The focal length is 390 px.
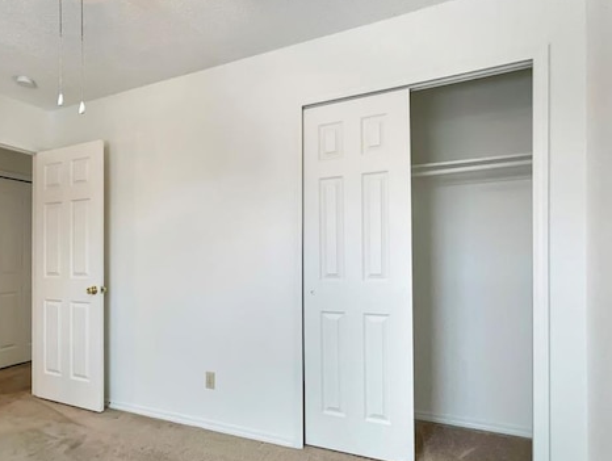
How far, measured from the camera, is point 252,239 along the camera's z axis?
2.52m

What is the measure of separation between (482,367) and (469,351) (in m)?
0.13

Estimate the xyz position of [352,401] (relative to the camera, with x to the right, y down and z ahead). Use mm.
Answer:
(268, 1014, 2258)

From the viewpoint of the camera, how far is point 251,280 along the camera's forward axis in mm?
2505

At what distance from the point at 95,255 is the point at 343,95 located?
2.15m

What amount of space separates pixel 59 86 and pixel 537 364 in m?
3.51

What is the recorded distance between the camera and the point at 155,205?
282 cm

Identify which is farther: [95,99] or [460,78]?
[95,99]

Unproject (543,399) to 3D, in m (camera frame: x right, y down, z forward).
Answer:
(1.10, 0.80, 1.86)

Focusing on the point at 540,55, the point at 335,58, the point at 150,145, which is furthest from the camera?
the point at 150,145

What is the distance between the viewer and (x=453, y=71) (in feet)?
7.06

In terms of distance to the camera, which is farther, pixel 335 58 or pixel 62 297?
pixel 62 297

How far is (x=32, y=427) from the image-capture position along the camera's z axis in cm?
245

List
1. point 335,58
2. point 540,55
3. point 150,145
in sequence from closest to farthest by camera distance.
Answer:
point 540,55, point 335,58, point 150,145

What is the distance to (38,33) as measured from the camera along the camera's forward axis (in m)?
2.21

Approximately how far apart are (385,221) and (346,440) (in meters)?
1.32

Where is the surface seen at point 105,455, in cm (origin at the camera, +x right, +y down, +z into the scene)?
(-119, 133, 212)

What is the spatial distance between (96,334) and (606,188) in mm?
3186

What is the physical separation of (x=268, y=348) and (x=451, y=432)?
1.38 m

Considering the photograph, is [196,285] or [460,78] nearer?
[460,78]

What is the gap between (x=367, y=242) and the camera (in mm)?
2296

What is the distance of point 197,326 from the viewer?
8.63ft

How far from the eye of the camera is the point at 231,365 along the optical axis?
2.51 meters
